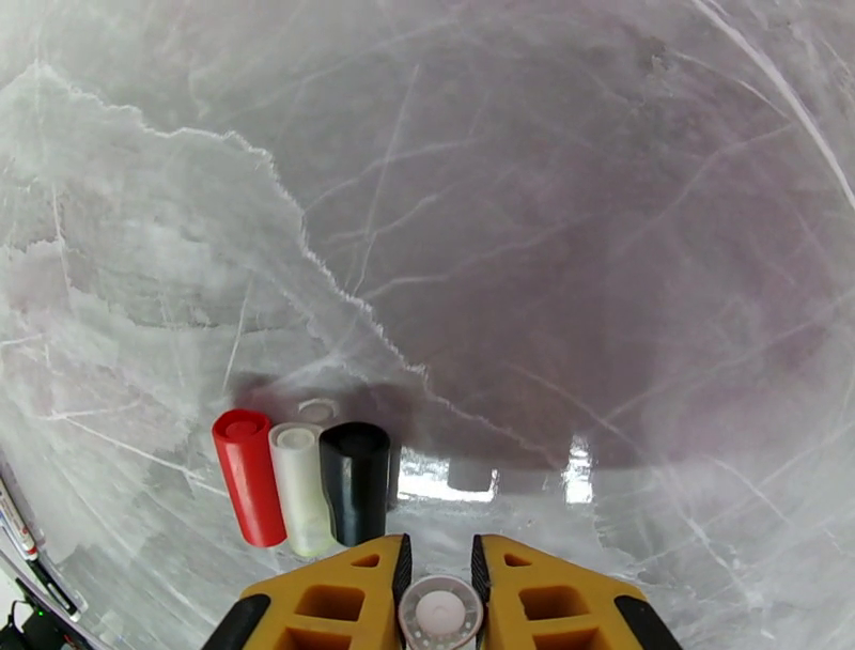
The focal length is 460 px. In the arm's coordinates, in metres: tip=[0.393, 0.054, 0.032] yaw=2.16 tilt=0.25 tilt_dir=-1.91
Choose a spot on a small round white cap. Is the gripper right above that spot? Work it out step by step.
Small round white cap: pixel (440, 612)
Going straight down, the gripper lands at: (448, 552)
Error right in the image: about 0.002 m
Error up in the image: about 0.006 m, ignoring height (the point only appears below the landing spot because of the viewpoint)
Image right, in the arm's axes = (cos(yaw), sin(yaw)) = (cos(2.16), sin(2.16)) = (-0.556, 0.831)
Image up, in the arm's axes = (-sin(yaw), cos(yaw)) = (-0.831, -0.556)
Move = error right * image right + error up * image up = 0.002 * (-0.556, 0.831) + 0.006 * (-0.831, -0.556) = (-0.006, -0.002) m
New position = tip + move = (0.393, 0.054) + (-0.006, -0.002) = (0.387, 0.052) m
Length of the move = sqrt((-0.006)^2 + (-0.002)^2) = 0.006 m
Lined up (within 0.02 m)? 0.006 < 0.02, so yes
